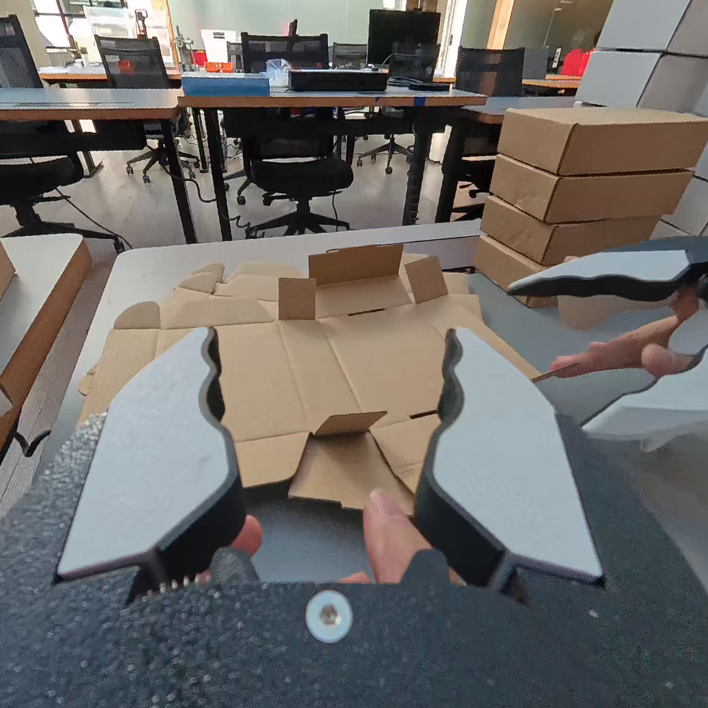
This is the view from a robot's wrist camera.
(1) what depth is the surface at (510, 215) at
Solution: 0.430 m
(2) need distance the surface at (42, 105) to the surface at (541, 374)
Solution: 1.770 m
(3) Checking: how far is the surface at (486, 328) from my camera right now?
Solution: 0.369 m
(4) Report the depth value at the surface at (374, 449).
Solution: 0.246 m
